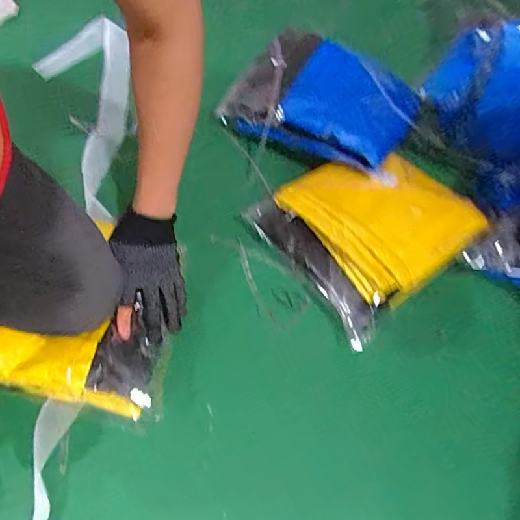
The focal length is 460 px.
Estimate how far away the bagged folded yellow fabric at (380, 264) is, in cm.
67.2
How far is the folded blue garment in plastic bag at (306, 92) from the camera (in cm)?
75.9
